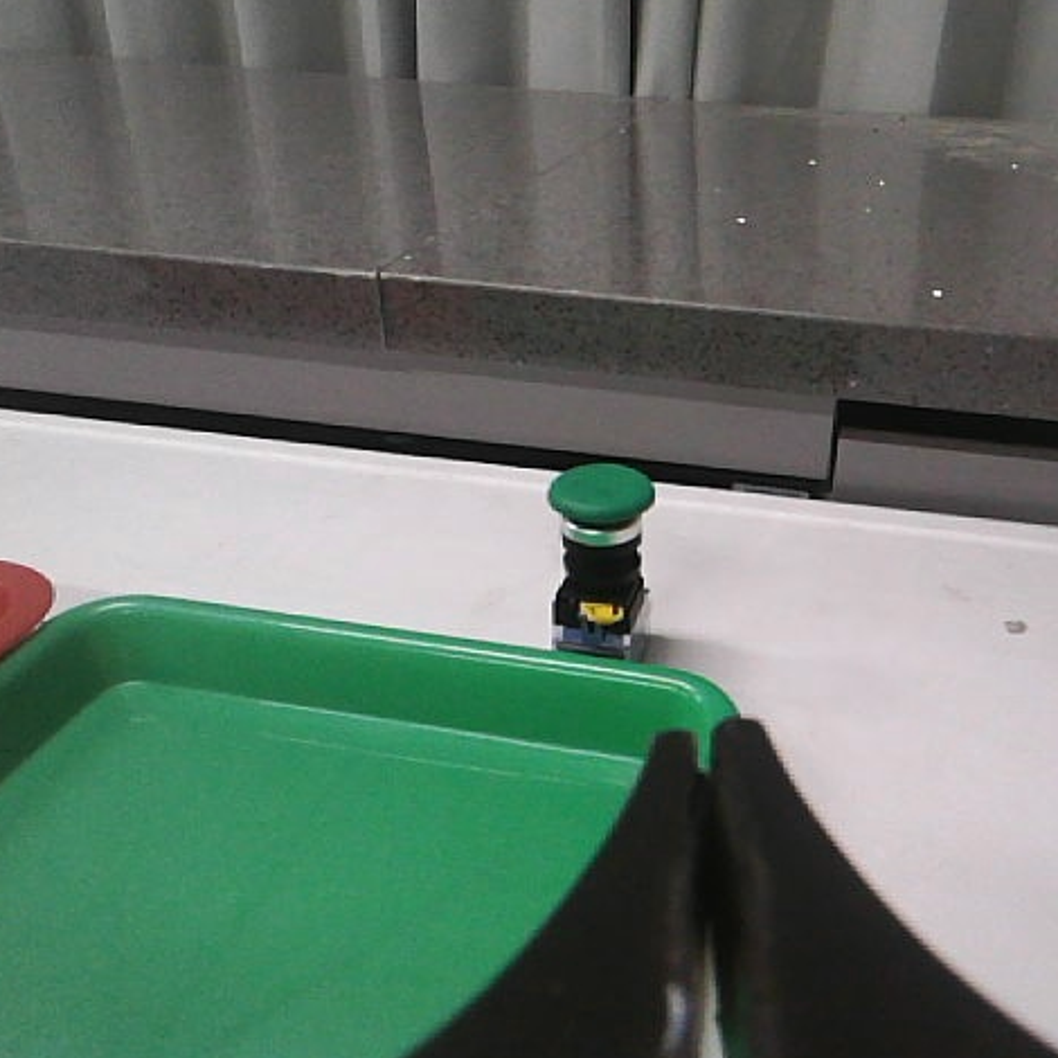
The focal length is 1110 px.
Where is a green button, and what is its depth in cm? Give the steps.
Location: (602, 494)
Opposite edges: (550, 495), (653, 495)
Size in the image = 653 - 550 = 103 px
Real size ≈ 3.6 cm
Distance from the camera = focal length · real size / size in the image = 1110 · 3.6 / 103 = 38.8 cm
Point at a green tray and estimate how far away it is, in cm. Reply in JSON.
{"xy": [278, 836], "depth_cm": 34.4}
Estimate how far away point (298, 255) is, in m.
0.557
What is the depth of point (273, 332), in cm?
55.5
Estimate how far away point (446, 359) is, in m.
0.564
